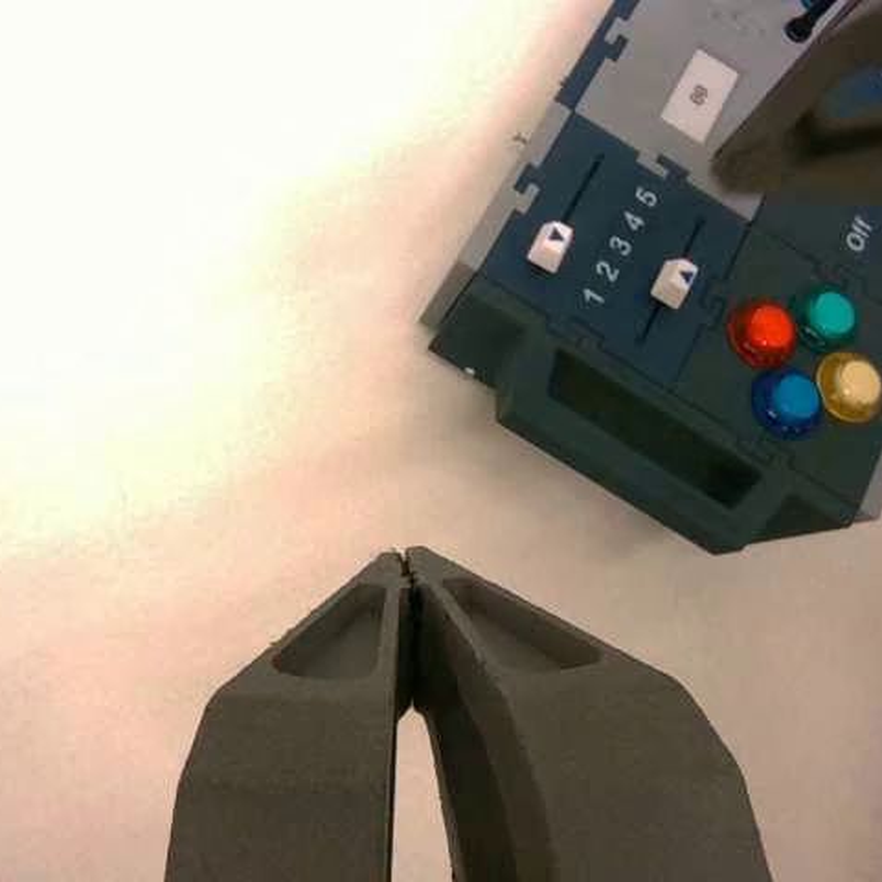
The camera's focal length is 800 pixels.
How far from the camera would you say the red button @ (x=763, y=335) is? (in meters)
0.350

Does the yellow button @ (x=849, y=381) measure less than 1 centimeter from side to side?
No.

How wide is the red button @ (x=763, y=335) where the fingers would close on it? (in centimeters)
2.8

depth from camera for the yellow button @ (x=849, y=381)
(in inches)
13.9

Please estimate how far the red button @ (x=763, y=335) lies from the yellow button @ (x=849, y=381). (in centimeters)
4.5

